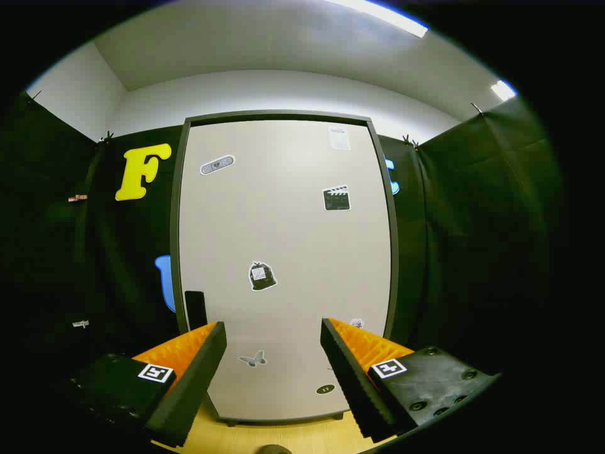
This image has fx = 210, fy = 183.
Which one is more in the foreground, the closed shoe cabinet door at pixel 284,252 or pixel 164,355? pixel 164,355
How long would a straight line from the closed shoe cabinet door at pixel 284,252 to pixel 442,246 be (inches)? 36.0 inches
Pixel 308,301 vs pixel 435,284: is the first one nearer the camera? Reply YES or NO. YES
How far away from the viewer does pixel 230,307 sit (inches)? 10.2 inches
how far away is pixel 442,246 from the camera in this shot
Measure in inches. 33.1 inches
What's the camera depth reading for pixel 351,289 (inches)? 11.1 inches
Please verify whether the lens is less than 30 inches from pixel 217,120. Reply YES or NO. YES
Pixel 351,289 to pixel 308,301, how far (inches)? 2.6 inches
